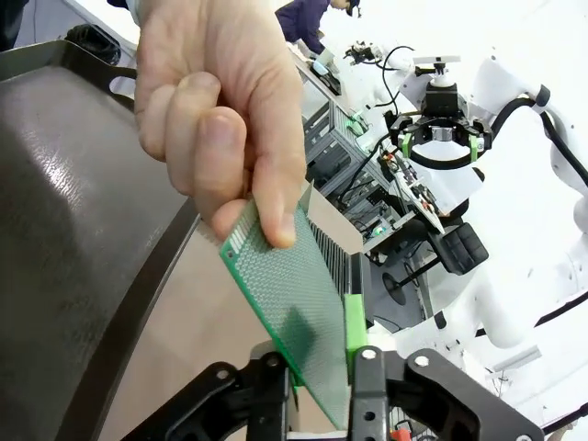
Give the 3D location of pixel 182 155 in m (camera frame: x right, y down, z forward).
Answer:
(-0.047, -0.030, 0.134)

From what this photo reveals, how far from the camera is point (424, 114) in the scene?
485mm

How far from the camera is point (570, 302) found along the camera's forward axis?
63.0 cm

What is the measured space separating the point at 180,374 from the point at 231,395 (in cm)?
23.4

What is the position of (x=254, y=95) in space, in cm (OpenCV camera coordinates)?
(-1.7, -5.5, 13.2)

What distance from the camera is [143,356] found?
27.6 centimetres

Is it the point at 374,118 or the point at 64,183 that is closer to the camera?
the point at 64,183

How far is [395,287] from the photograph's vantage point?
325.9cm

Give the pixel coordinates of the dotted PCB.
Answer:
(295, 294)

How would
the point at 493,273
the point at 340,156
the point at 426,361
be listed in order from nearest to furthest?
the point at 426,361 < the point at 493,273 < the point at 340,156

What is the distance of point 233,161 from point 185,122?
28mm

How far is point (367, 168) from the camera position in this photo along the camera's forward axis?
229.7cm

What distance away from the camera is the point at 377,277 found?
316.2 cm

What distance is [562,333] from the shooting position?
210.2 centimetres

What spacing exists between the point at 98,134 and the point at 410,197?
240.0 cm

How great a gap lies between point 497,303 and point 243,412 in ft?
2.307

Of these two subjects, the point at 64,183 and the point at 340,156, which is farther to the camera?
the point at 340,156

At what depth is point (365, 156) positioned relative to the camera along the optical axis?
2260 mm
